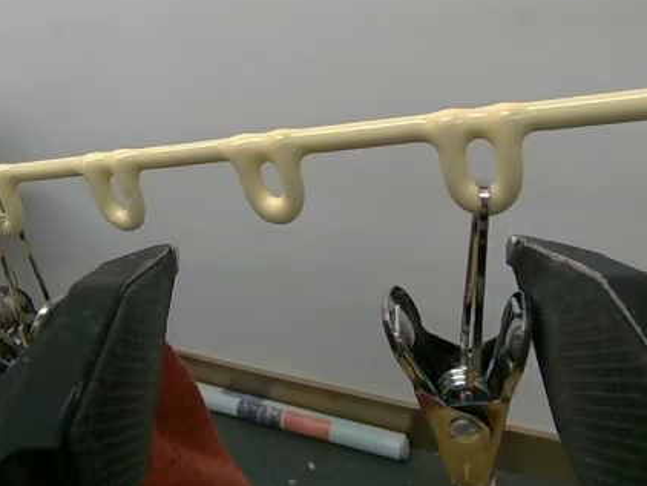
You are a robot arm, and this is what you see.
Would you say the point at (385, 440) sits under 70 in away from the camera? Yes
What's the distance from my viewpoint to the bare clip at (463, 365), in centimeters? 11.2 cm
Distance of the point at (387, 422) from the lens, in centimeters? 113.1 cm
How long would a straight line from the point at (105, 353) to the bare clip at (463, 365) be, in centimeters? 6.6 cm
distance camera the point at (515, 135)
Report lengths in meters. 0.111 m
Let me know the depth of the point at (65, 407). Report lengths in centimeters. 6.3 cm
